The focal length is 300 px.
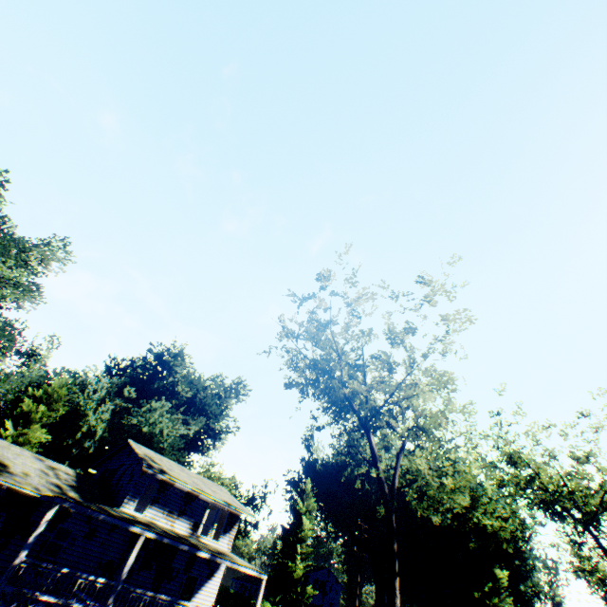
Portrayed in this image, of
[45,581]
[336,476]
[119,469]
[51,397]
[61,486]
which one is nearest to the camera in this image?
[45,581]

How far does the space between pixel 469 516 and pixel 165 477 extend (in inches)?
2039

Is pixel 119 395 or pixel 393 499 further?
pixel 119 395

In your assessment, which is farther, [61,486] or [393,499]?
[61,486]

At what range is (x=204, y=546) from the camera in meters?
21.0

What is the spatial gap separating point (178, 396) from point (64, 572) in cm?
2652

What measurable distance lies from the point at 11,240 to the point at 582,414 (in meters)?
68.0

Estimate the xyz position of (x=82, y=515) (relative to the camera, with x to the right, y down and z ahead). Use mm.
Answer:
(-14145, 13598, 19469)

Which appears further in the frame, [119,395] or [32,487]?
[119,395]

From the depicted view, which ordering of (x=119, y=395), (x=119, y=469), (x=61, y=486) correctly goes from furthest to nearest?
(x=119, y=395)
(x=119, y=469)
(x=61, y=486)

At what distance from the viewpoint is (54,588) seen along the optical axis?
17562 millimetres

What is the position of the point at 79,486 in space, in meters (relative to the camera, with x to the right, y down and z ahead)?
(-15.87, 12.91, 21.47)

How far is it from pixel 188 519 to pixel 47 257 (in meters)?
41.1

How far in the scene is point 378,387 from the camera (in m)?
19.1

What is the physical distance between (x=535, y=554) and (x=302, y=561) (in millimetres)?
46572

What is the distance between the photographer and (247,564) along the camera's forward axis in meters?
21.8

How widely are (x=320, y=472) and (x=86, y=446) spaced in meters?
46.8

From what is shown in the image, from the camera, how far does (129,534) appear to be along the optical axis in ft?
68.5

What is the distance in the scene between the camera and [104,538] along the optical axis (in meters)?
19.9

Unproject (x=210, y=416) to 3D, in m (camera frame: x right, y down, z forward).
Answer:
(-15.16, 18.39, 49.25)

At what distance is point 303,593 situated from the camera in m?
41.2

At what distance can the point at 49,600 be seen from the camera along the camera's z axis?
14.0 meters

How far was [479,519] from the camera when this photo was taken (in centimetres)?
5334
